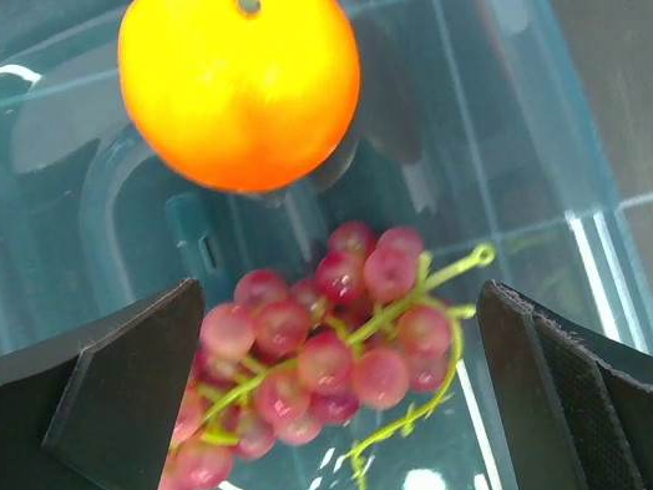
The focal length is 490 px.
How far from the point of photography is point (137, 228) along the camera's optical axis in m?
0.210

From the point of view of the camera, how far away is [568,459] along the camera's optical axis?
0.091 meters

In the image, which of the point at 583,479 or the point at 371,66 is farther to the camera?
the point at 371,66

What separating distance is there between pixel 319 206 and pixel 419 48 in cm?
7.9

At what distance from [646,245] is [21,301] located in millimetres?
266

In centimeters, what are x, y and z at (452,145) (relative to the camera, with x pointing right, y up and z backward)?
(5.3, 4.2, -20.2)

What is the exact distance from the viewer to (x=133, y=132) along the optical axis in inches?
8.25

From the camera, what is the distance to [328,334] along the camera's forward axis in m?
0.160

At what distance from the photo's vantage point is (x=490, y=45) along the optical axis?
0.201 meters

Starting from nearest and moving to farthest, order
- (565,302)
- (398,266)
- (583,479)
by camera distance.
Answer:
(583,479), (398,266), (565,302)

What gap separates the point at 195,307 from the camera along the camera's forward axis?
147 millimetres

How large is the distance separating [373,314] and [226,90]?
91 mm

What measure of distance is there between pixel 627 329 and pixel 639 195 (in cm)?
5.7

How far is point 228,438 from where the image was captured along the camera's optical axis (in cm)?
16.9

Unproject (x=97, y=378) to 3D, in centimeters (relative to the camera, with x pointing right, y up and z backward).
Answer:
(-4.2, -2.5, -9.1)

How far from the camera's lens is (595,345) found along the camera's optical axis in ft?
0.311

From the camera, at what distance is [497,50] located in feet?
0.659

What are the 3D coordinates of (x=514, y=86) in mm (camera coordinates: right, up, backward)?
(79, 67, -201)

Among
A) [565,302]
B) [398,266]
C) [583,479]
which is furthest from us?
[565,302]

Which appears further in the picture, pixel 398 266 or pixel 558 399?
pixel 398 266

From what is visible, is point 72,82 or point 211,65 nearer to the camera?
point 211,65

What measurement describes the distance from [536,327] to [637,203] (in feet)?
0.422
